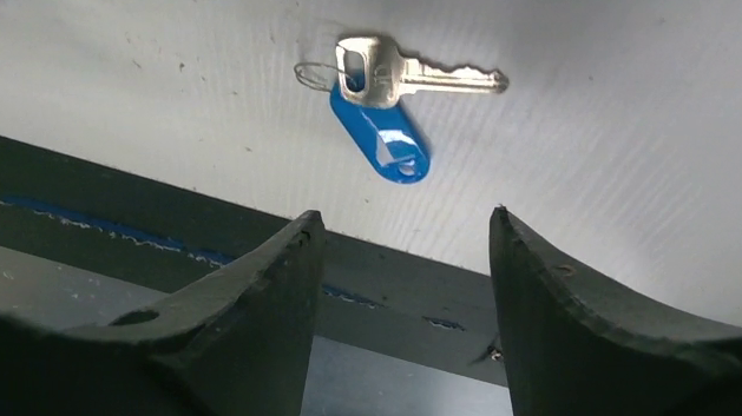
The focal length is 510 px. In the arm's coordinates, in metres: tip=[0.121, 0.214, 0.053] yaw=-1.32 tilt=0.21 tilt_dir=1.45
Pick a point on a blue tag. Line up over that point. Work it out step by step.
Blue tag: pixel (386, 137)
Going straight down, the gripper lands at: (428, 130)
Offset right in the image ≈ -0.015 m
Offset up in the image ≈ -0.001 m
Image right, in the arm's axes = (cos(yaw), sin(yaw)) = (cos(-1.32), sin(-1.32)) = (0.248, -0.969)
Image up, in the arm's axes = (-sin(yaw), cos(yaw)) = (0.969, 0.248)
Move = offset right × image right + offset up × image up = -0.015 × (0.248, -0.969) + (-0.001) × (0.969, 0.248) = (-0.005, 0.014) m
Goal = tip + move = (0.121, 0.214) + (-0.005, 0.014) = (0.116, 0.228) m
Length of the move = √((-0.005)² + 0.014²) = 0.015 m
Lined up before the move (within 0.02 m)? 0.015 < 0.02, so yes
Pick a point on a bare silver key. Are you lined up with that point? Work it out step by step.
Bare silver key: pixel (396, 74)
Going straight down, the gripper lands at: (428, 130)
Offset right in the image ≈ -0.011 m
Offset up in the image ≈ 0.023 m
Image right, in the arm's axes = (cos(yaw), sin(yaw)) = (cos(-1.32), sin(-1.32)) = (0.248, -0.969)
Image up, in the arm's axes = (-sin(yaw), cos(yaw)) = (0.969, 0.248)
Move = offset right × image right + offset up × image up = -0.011 × (0.248, -0.969) + 0.023 × (0.969, 0.248) = (0.020, 0.016) m
Goal = tip + move = (0.121, 0.214) + (0.020, 0.016) = (0.141, 0.230) m
Length of the move = √(0.020² + 0.016²) = 0.026 m
Lined up (within 0.02 m)? 0.026 ≥ 0.02, so no
